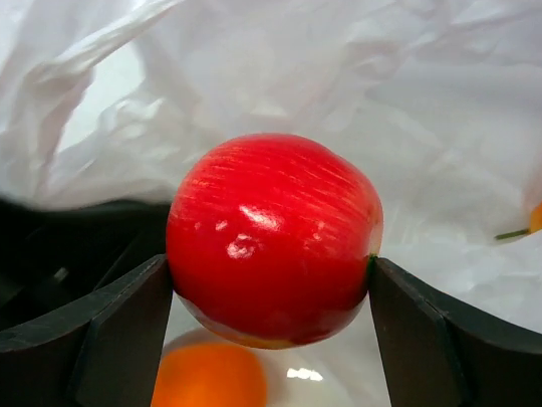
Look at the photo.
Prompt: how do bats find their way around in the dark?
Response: many bats make high-pitched sounds and listen for the echoes.

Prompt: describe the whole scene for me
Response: a glossy red round fruit sits between two dark gripper fingers in the middle of the view. behind it is wrinkled white material that looks like plastic, with a dark patch on the left. a rounded orange thing shows at the bottom, and a bit of something orange with a thin stem peeks in at the right edge.

Prompt: please estimate depth for the round red fruit at pixel (x=274, y=236)
In centimeters, please.
Response: Approximately 12.5cm

Prompt: How far is the orange at pixel (x=209, y=392) from where the picture was taken (centimeters)?
Response: Approximately 23.1cm

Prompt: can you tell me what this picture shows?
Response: a gripper with dark fingers is holding a shiny red round fruit above a crinkly white plastic-looking surface.

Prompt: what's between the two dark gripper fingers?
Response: a shiny round red fruit

